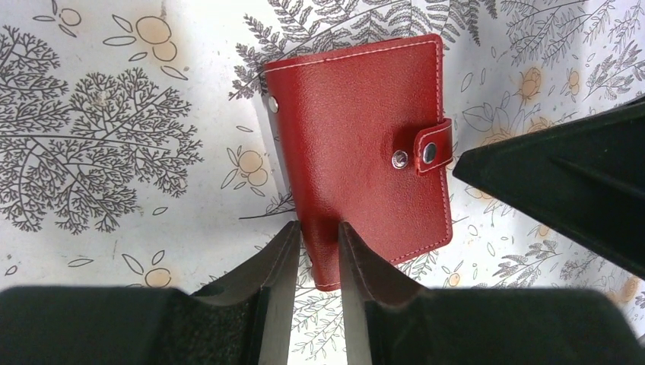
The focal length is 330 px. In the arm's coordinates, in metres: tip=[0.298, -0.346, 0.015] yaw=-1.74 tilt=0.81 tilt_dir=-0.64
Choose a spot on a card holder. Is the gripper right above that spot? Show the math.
Card holder: at (365, 129)
Spot straight below the gripper: (319, 227)
Error right in the picture ~ 0.018 m
Error up in the picture ~ 0.044 m
Picture right, in the arm's axes = (cos(yaw), sin(yaw)) = (cos(-1.74), sin(-1.74)) = (-0.168, -0.986)
Picture up, in the arm's axes = (-sin(yaw), cos(yaw)) = (0.986, -0.168)
Move = error right * picture right + error up * picture up = 0.018 * (-0.168, -0.986) + 0.044 * (0.986, -0.168) = (0.040, -0.025) m
Target = tip + move = (0.298, -0.346) + (0.040, -0.025) = (0.338, -0.371) m
Distance to move = sqrt(0.040**2 + (-0.025)**2) = 0.047 m
Lined up (within 0.02 m)? 0.047 >= 0.02, so no
